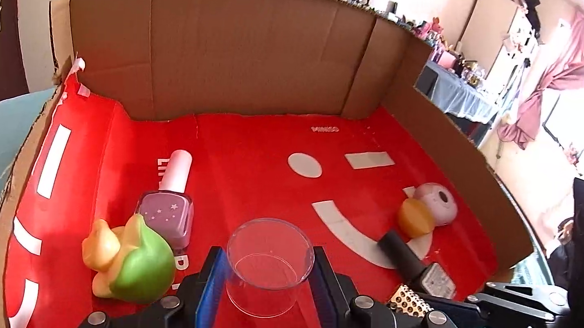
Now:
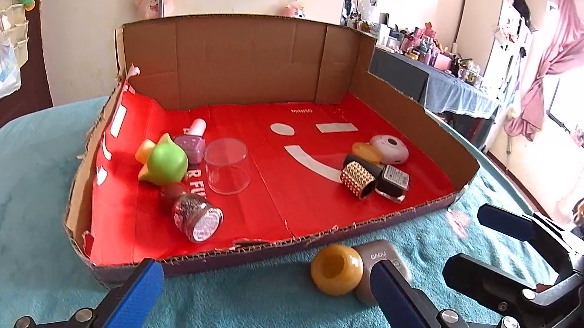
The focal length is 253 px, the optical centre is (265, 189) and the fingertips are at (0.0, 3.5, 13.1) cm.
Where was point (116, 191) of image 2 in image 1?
[59, 323]
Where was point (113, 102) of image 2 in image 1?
[40, 129]
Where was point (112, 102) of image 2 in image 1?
[39, 129]
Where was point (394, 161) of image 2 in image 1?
[441, 224]
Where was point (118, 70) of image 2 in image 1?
[55, 67]
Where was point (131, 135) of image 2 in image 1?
[77, 183]
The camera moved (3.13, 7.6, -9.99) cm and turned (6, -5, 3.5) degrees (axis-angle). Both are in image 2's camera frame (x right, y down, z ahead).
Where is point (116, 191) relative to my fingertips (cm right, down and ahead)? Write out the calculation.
Same point in image 1: (59, 323)
Lens distortion: too large to triangulate
Estimated depth: about 17.8 cm
Right of the camera: about -11.9 cm
Down from the camera: about 0.1 cm
Offset = (right, down, depth) - fingertips = (-11.9, 0.1, 17.8) - (0.0, 3.5, 13.1) = (-11.9, -3.4, 4.7) cm
Between the fingers? no
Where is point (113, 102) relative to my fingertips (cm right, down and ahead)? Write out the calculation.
Same point in image 1: (40, 129)
Lens distortion: too large to triangulate
Estimated depth: about 21.0 cm
Right of the camera: about -15.3 cm
Down from the camera: about -8.8 cm
Offset = (right, down, depth) - fingertips = (-15.3, -8.8, 21.0) - (0.0, 3.5, 13.1) = (-15.3, -12.3, 7.9) cm
Between the fingers? no
